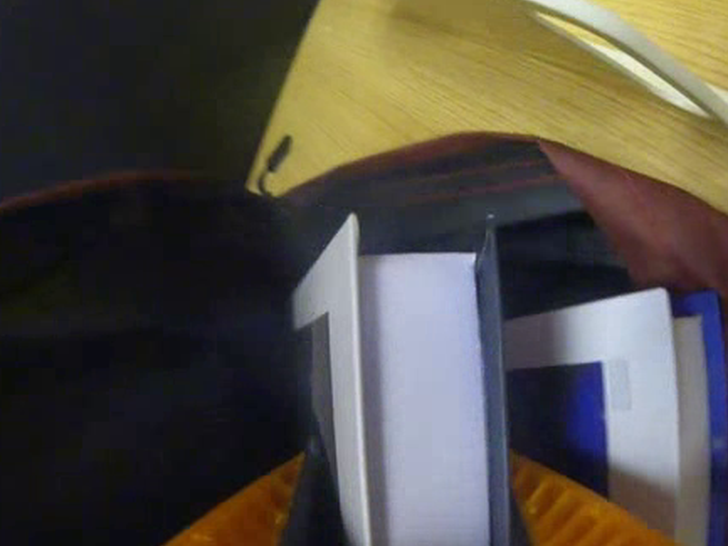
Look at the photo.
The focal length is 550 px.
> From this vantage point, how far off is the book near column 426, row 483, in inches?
about 4.2 inches
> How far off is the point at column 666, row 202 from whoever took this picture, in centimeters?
about 14.4 centimeters
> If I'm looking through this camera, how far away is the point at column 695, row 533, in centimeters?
about 12.1 centimeters
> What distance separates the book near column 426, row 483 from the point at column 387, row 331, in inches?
about 1.5 inches
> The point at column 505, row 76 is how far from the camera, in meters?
about 0.259 meters
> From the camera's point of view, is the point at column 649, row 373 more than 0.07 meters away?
yep
